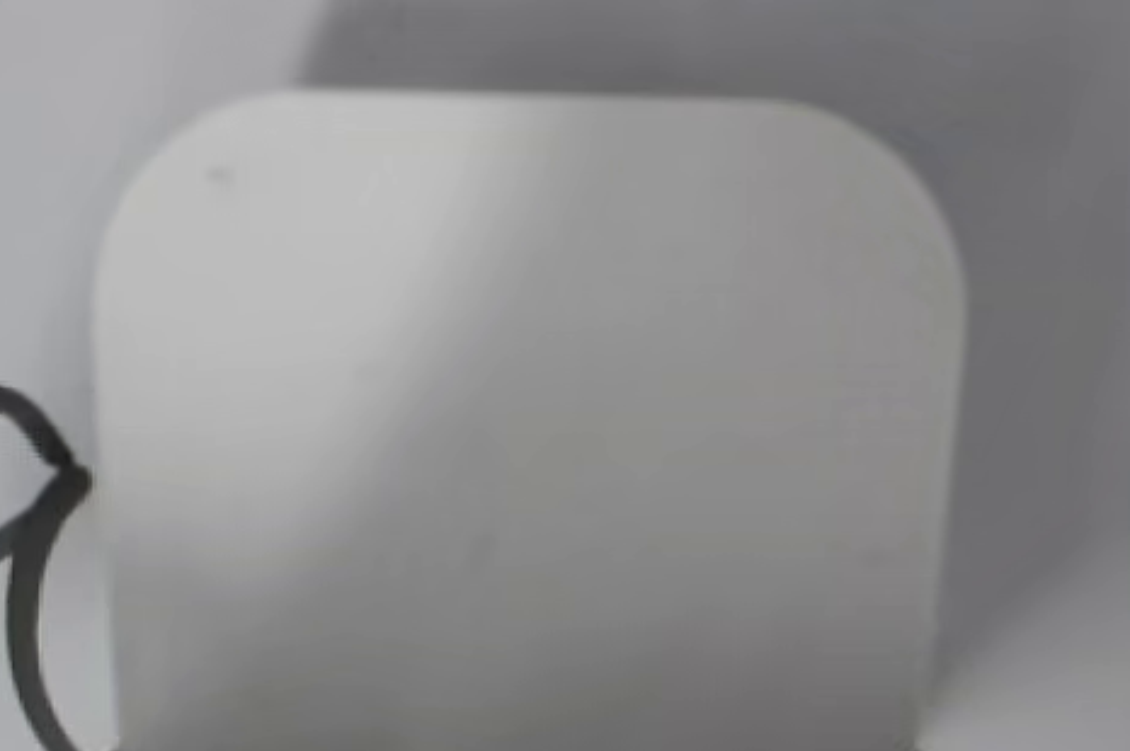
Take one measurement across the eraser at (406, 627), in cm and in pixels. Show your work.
True size ≈ 6.1 cm
Edge pixels: (112, 627), (934, 627)
Apparent size = 934 - 112 = 822 px
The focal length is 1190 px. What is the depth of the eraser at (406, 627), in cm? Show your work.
Depth = focal length · true size / apparent size = 1190 · 6.1 / 822 = 8.8 cm
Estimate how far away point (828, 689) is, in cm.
8.8
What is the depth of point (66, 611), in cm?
15.1
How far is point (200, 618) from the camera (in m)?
0.09
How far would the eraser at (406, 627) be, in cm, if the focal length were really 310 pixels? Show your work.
Depth = focal length · true size / apparent size = 310 · 6.1 / 822 = 2.3 cm
